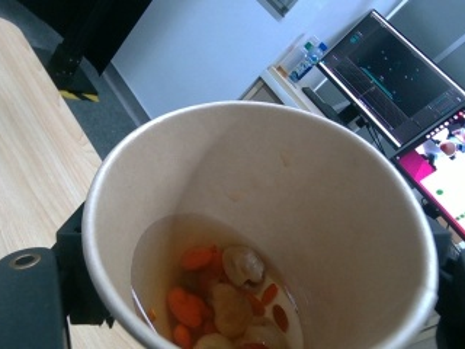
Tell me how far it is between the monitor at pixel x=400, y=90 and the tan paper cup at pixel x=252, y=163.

Approximately 167.6 cm.

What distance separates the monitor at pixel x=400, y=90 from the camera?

That's 147.7 cm.

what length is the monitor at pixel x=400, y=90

Approximately 58.7 cm.

